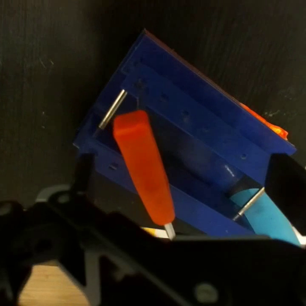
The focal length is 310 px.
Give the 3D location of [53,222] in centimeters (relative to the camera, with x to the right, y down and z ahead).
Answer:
(-3.5, 2.5, 10.8)

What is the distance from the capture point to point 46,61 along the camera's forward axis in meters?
0.284

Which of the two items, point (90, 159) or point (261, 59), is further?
point (261, 59)

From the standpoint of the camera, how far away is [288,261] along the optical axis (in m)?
0.089

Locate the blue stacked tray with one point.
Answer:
[218,131]

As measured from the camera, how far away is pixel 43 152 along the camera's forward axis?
0.324 meters

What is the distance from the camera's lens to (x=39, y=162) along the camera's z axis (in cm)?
32.9

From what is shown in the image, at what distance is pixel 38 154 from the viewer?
0.325m

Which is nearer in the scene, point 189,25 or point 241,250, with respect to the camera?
point 241,250

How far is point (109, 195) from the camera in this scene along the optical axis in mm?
361

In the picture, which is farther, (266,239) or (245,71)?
(245,71)

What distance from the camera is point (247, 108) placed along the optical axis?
318mm

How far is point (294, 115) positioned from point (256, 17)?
0.107m

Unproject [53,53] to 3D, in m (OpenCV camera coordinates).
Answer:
(-0.091, -0.092, 0.281)

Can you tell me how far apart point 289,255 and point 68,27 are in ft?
0.840

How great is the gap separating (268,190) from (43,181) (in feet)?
0.832

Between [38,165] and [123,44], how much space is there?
155 millimetres

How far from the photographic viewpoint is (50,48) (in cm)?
27.9
